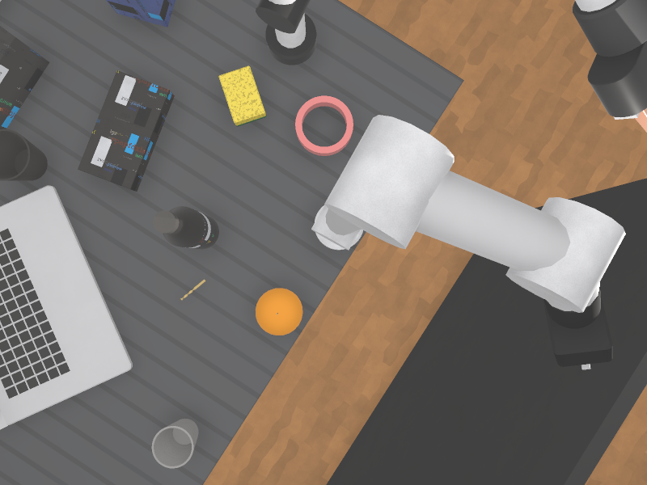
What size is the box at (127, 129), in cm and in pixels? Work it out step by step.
Actual size ≈ 17.6 cm
Edge pixels: (107, 180), (146, 81)
Size in pixels = √((146 − 107)² + (180 − 81)²) = 106 px
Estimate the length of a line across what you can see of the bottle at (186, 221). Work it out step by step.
Actual size ≈ 5.7 cm
Edge pixels: (183, 247), (188, 207)
Size in pixels = √((188 − 183)² + (247 − 207)²) = 40 px
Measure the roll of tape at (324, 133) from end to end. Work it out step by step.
Actual size ≈ 10.0 cm
Edge pixels: (324, 96), (324, 155)
Size in pixels = 155 − 96 = 59 px
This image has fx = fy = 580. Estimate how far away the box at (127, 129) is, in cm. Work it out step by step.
Distance from the camera = focal length × actual size / size in pixels = 580 × 17.6 / 106 = 96.3 cm
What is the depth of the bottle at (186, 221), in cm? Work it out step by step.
Distance from the camera = focal length × actual size / size in pixels = 580 × 5.7 / 40 = 82.7 cm
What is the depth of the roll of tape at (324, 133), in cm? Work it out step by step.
Distance from the camera = focal length × actual size / size in pixels = 580 × 10.0 / 59 = 98.3 cm
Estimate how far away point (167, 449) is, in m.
0.929
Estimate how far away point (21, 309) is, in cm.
96.6
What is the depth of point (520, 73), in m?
1.798
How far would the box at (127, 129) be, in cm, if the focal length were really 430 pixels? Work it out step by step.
Distance from the camera = focal length × actual size / size in pixels = 430 × 17.6 / 106 = 71.4 cm
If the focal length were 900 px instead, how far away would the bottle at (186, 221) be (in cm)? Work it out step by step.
Distance from the camera = focal length × actual size / size in pixels = 900 × 5.7 / 40 = 128.2 cm
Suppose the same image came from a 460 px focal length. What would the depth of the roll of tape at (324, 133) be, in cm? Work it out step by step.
Distance from the camera = focal length × actual size / size in pixels = 460 × 10.0 / 59 = 78.0 cm
